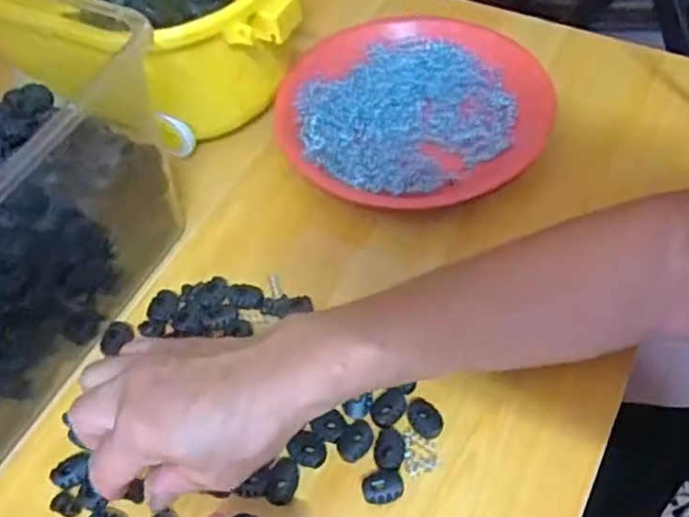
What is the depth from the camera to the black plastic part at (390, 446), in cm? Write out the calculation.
Edge pixels: (390, 427), (390, 471)
Real size across the line of sight ≈ 2.4 cm
Apparent size = 471 - 427 = 44 px
Focal length ≈ 670 px
Depth = focal length · real size / apparent size = 670 · 2.4 / 44 = 36.5 cm
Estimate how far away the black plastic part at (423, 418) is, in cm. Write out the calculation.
Edge pixels: (425, 400), (425, 439)
Real size across the line of sight ≈ 2.2 cm
Apparent size = 439 - 400 = 39 px
Depth = focal length · real size / apparent size = 670 · 2.2 / 39 = 37.8 cm
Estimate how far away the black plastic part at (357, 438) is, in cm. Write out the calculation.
Edge pixels: (368, 423), (343, 460)
Real size across the line of sight ≈ 2.4 cm
Apparent size = √((368 - 343)² + (460 - 423)²) = 45 px
Depth = focal length · real size / apparent size = 670 · 2.4 / 45 = 35.7 cm
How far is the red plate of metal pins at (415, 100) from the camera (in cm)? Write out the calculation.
Edge pixels: (274, 113), (556, 113)
Real size across the line of sight ≈ 20.8 cm
Apparent size = 556 - 274 = 282 px
Depth = focal length · real size / apparent size = 670 · 20.8 / 282 = 49.4 cm
